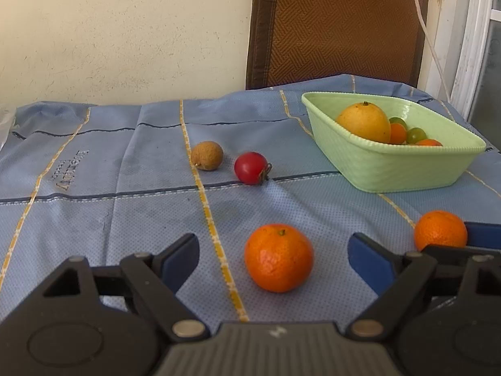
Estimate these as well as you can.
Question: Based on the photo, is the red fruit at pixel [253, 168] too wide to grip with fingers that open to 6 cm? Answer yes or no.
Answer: No

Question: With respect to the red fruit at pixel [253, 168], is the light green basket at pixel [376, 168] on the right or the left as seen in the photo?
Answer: Right

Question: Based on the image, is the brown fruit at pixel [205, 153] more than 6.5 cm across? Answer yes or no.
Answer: No

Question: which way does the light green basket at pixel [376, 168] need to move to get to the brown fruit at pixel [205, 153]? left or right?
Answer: Left

